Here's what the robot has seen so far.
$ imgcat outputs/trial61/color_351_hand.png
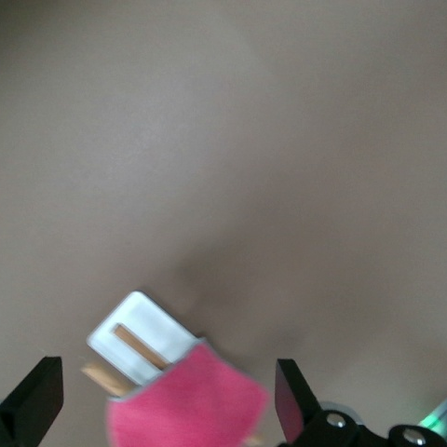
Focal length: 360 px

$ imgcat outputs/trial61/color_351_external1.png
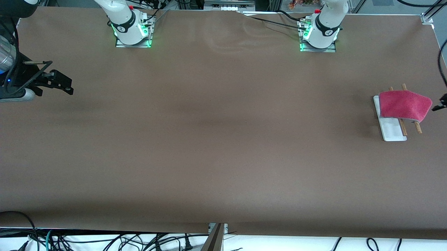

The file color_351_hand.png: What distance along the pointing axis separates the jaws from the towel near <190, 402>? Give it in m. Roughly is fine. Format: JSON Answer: {"result_m": 0.25}
